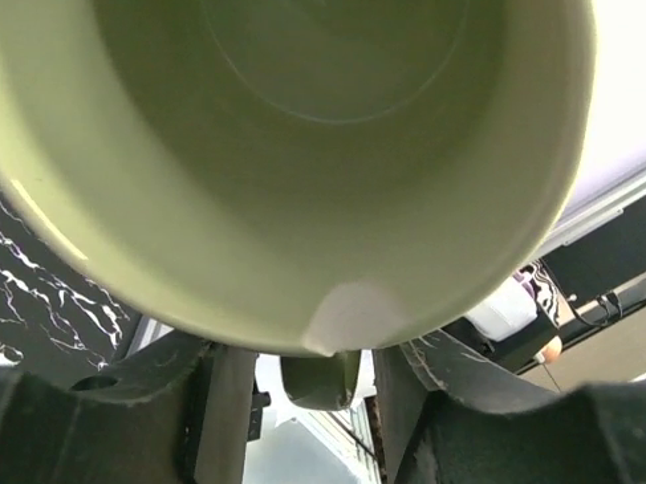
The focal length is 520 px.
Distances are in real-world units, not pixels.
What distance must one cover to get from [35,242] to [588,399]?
2.026ft

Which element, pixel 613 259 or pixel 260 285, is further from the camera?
pixel 613 259

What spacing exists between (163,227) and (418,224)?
50 millimetres

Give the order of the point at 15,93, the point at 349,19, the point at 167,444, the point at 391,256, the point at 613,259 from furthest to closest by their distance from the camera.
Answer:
the point at 613,259, the point at 349,19, the point at 391,256, the point at 15,93, the point at 167,444

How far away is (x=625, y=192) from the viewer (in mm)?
756

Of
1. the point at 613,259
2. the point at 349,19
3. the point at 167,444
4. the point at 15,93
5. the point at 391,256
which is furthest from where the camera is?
the point at 613,259

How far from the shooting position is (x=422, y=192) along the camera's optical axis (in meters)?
0.107

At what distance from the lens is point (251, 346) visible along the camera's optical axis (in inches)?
3.64

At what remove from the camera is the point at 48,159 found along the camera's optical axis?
8.2cm

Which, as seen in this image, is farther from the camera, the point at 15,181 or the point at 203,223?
the point at 203,223

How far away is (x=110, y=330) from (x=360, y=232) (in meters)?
0.545

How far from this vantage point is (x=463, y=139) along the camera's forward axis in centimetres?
10.0

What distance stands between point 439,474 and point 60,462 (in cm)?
4.8

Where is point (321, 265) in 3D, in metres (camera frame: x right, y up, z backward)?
(0.000, -0.005, -0.106)

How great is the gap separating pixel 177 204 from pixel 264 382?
1.258ft

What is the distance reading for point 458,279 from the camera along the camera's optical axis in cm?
8.3

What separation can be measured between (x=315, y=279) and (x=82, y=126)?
0.169 feet

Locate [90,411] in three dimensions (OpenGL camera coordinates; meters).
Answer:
(-0.019, -0.014, -0.043)

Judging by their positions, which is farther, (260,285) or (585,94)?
(260,285)

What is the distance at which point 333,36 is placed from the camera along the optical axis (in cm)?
13.5

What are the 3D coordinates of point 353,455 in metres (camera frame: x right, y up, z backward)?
(0.056, -0.392, -0.959)

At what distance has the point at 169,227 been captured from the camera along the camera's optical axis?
0.102 metres

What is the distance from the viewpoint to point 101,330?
572 mm
